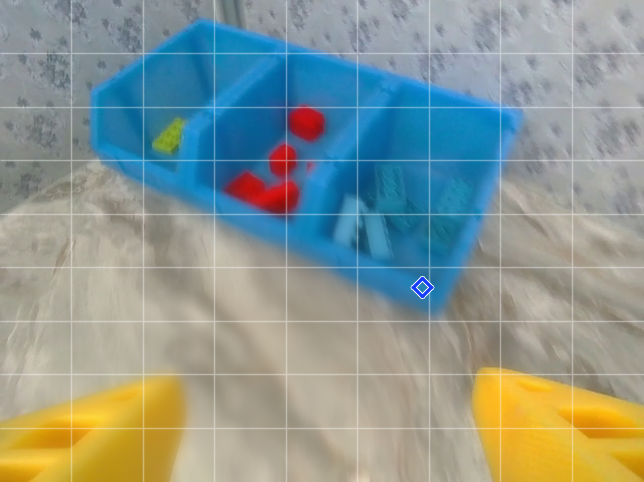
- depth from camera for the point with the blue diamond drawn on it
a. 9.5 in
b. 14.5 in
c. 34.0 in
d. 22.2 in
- b. 14.5 in
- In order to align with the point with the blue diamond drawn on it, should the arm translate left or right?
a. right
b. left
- a. right
